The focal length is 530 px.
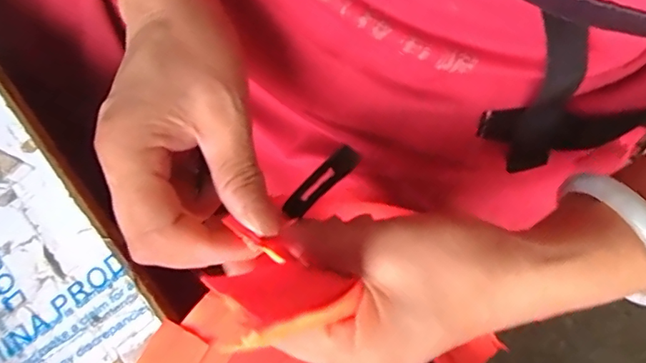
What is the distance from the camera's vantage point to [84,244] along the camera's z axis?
327 mm

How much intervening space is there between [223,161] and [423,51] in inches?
4.30

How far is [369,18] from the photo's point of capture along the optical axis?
0.254 m

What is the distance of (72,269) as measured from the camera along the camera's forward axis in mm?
325

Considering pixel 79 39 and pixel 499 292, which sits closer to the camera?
pixel 499 292

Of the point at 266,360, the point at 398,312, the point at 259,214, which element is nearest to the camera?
the point at 398,312

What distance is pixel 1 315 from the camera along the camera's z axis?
0.322m

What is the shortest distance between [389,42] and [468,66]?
41 millimetres

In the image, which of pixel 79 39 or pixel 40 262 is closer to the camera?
pixel 40 262

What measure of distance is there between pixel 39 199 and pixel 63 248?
0.116 feet

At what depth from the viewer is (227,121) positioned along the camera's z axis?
0.234 metres

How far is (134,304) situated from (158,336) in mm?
24

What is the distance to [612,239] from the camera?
22.8cm

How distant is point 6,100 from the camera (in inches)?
13.61

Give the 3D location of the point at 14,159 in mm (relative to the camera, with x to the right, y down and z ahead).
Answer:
(-195, -14, 338)

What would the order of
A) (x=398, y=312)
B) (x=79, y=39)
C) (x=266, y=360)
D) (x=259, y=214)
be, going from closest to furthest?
(x=398, y=312), (x=259, y=214), (x=266, y=360), (x=79, y=39)

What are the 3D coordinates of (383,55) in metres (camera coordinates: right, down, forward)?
(0.030, -0.063, 0.265)

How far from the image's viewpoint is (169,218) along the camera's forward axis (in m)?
0.223

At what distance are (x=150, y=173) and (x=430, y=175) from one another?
174mm

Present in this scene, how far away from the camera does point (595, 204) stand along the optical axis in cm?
24.5

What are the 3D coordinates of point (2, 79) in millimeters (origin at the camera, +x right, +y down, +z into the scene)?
(-211, -67, 353)

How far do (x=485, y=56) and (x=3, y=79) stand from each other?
305mm

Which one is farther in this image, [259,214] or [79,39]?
[79,39]
